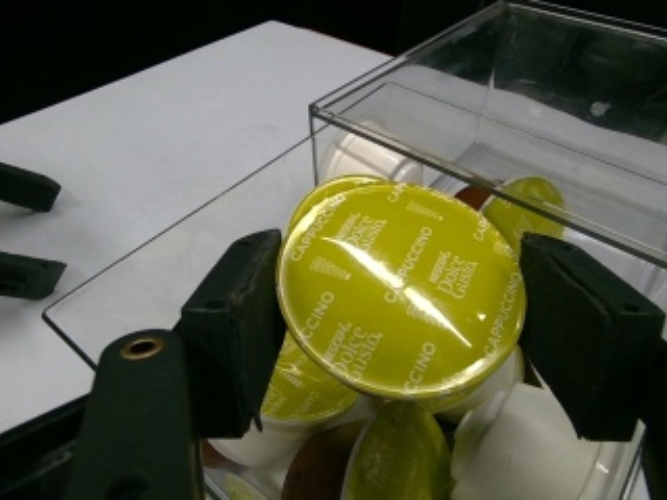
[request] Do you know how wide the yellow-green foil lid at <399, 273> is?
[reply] 47 millimetres
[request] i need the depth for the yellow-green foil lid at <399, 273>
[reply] 87 millimetres
